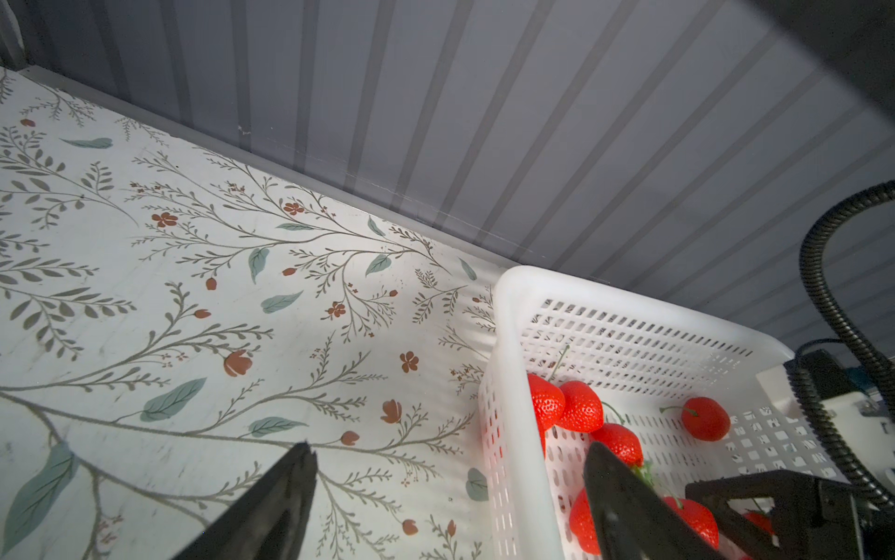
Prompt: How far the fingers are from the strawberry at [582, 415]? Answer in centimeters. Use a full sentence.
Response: The separation between the fingertips and the strawberry at [582, 415] measures 19.1 cm.

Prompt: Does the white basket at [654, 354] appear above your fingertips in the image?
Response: Yes.

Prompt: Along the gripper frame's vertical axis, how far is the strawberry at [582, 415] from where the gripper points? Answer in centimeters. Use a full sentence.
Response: For the arm to point straight at the strawberry at [582, 415], its up/down shift in the end effector's frame is 11.2 cm down.

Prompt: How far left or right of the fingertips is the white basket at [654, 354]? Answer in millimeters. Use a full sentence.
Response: To line the gripper up with the white basket at [654, 354], it needs to move 184 mm right.

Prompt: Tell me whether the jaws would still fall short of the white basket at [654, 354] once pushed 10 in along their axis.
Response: No

